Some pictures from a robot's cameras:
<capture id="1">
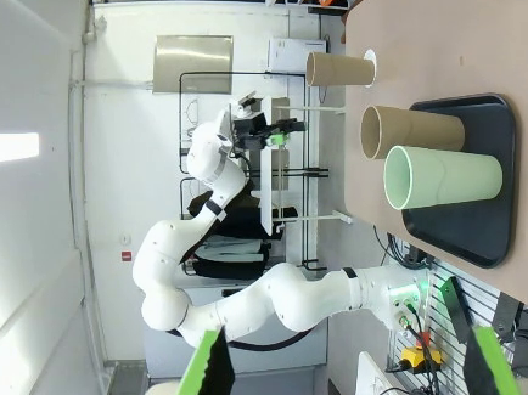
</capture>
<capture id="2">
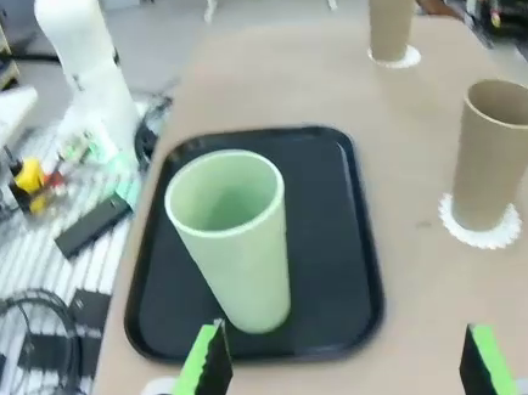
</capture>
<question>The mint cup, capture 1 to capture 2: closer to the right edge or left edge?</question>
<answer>left edge</answer>
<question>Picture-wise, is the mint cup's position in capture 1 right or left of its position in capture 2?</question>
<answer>right</answer>
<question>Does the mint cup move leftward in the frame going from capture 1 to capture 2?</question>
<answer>yes</answer>
